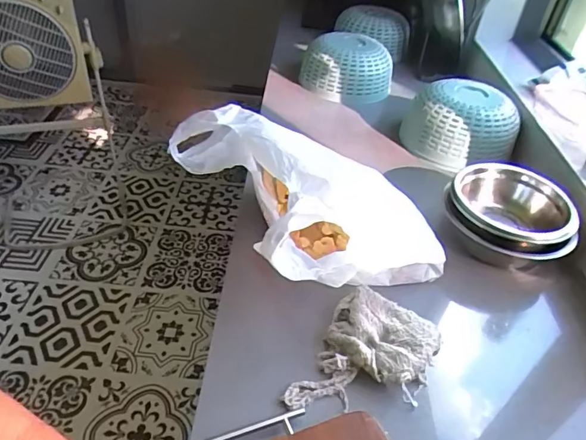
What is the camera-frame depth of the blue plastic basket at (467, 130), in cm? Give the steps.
Edges: (400, 125), (520, 125)
True size across the line of sight ~ 25.1 cm
Size in the image = 520 - 400 = 120 px
Focal length ~ 460 px
Depth = focal length * true size / size in the image = 460 * 25.1 / 120 = 96.2 cm
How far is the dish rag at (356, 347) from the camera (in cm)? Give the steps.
Edges: (364, 285), (295, 409)
True size across the line of sight ~ 17.5 cm
Size in the image = sqrt((364 - 295)**2 + (409 - 285)**2) = 142 px
Depth = focal length * true size / size in the image = 460 * 17.5 / 142 = 56.7 cm
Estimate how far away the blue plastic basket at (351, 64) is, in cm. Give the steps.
Edges: (299, 69), (392, 69)
True size across the line of sight ~ 23.2 cm
Size in the image = 392 - 299 = 93 px
Depth = focal length * true size / size in the image = 460 * 23.2 / 93 = 114.8 cm
